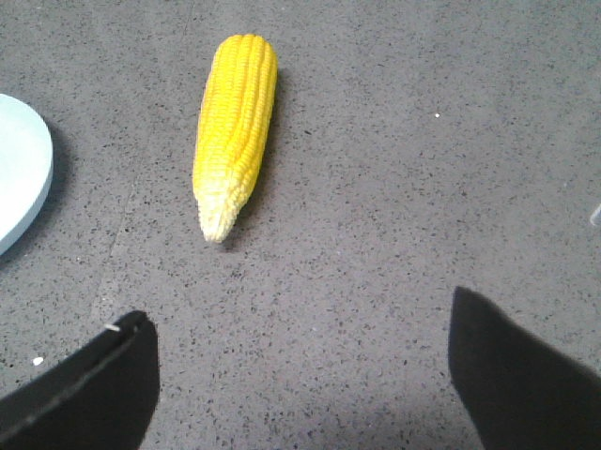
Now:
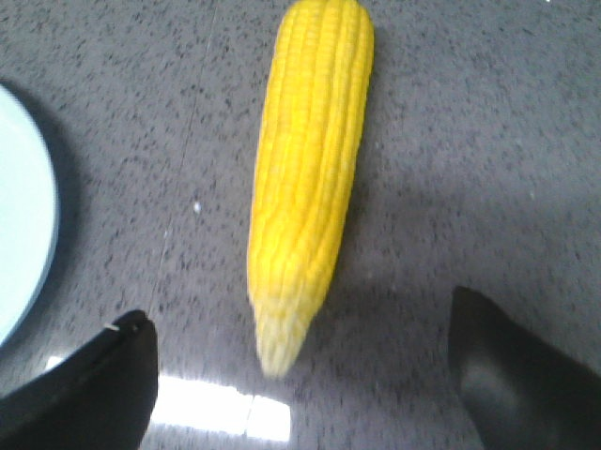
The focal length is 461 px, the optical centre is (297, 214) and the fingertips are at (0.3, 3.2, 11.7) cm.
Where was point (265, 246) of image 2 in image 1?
[204, 154]
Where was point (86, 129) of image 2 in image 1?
[77, 131]
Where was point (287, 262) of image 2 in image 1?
[220, 159]
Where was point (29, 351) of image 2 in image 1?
[17, 265]
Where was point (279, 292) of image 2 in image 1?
[215, 178]
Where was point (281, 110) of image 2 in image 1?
[214, 84]
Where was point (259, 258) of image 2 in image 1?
[200, 161]
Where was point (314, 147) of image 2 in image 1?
[236, 99]
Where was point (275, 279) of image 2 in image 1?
[212, 170]
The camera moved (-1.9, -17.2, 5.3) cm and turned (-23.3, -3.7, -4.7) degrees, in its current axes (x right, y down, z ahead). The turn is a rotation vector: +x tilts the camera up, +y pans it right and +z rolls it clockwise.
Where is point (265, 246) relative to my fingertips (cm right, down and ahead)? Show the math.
Match in image 1: (204, 154)
Lens distortion: small
With the camera's turn undone = (204, 154) rotated by (23.3, 3.7, 4.7) degrees = (237, -66)
Disparity in y = -66 − 246 = -312 px
Pixels from centre = -66 − 214 = -280 px
Depth = (focal length × move down − pixels from centre × move ahead) / disparity = (461 × (-17.2) − (-280) × 5.3) / (-312) = (-7929.2 − (-1484)) / (-312) = -6445.2 / (-312) = 20.7 cm
Right of the camera = (x − centre x) × depth / focal length = (265 − 297) × 20.7 / 461 = -1.4 cm
Down from the camera = (y − centre y) × depth / focal length = (246 − 214) × 20.7 / 461 = 1.4 cm
Offset = (right, down, depth) − fingertips = (-1.4, 1.4, 20.7) − (0.3, 3.2, 11.7) = (-1.7, -1.8, 9.0) cm
If I closed now, would that point be between the fingertips? no
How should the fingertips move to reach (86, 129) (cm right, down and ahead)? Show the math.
Match in image 1: (77, 131)
Lens distortion: small
With the camera's turn undone = (77, 131) rotated by (23.3, 3.7, 4.7) degrees = (93, -106)
Disparity in y = -106 − 129 = -235 px
Pixels from centre = -106 − 214 = -320 px
Depth = (focal length × move down − pixels from centre × move ahead) / disparity = (461 × (-17.2) − (-320) × 5.3) / (-235) = (-7929.2 − (-1696)) / (-235) = -6233.2 / (-235) = 26.5 cm
Right of the camera ≈ -12.0 cm
Down from the camera ≈ -4.8 cm
Offset = (right, down, depth) − fingertips = (-12.0, -4.8, 26.5) − (0.3, 3.2, 11.7) = (-12.3, -8.0, 14.8) cm
If I closed now, would that point be between the fingertips? no
